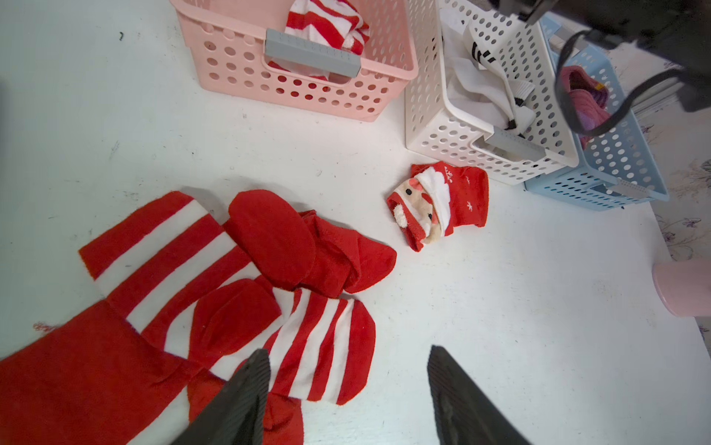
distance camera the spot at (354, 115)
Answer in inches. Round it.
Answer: 12
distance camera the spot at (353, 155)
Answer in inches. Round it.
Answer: 11
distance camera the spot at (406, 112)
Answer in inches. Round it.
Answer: 13
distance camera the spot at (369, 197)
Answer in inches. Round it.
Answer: 11
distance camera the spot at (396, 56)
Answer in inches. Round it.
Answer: 11
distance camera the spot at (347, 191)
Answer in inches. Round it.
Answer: 11
